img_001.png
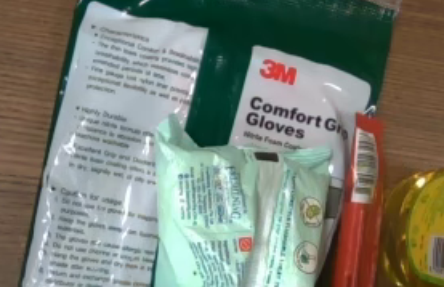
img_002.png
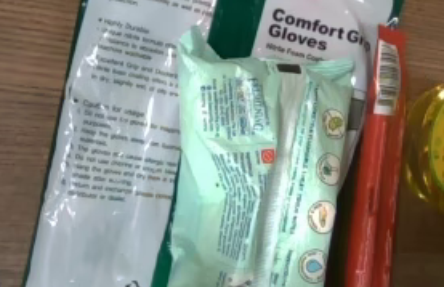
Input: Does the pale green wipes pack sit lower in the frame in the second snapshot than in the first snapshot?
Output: no
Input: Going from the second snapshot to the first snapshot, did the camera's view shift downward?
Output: no
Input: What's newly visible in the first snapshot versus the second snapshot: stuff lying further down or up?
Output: up
